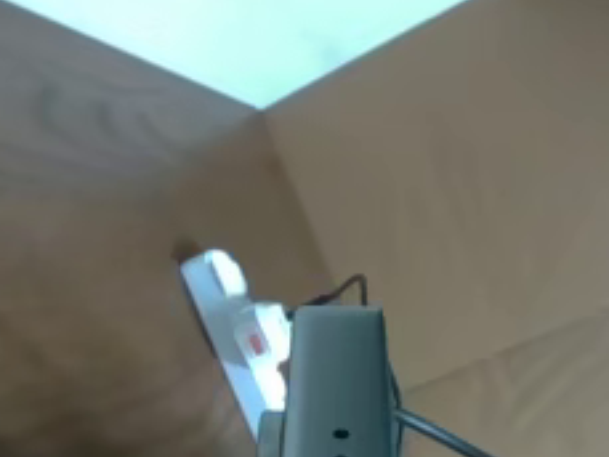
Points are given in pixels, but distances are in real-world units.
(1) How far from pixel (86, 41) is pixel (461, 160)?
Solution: That's roughly 0.491 metres.
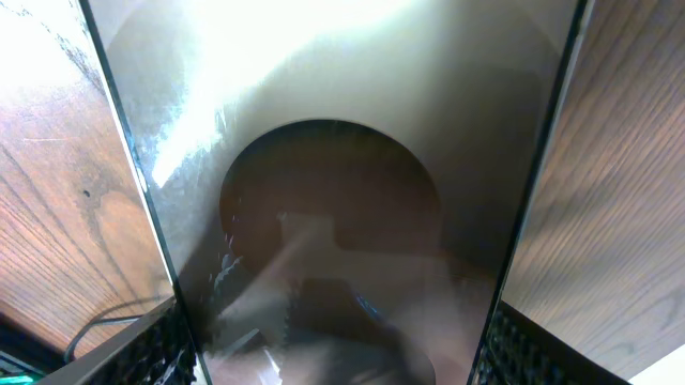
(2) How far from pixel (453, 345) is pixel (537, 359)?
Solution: That's roughly 0.028 metres.
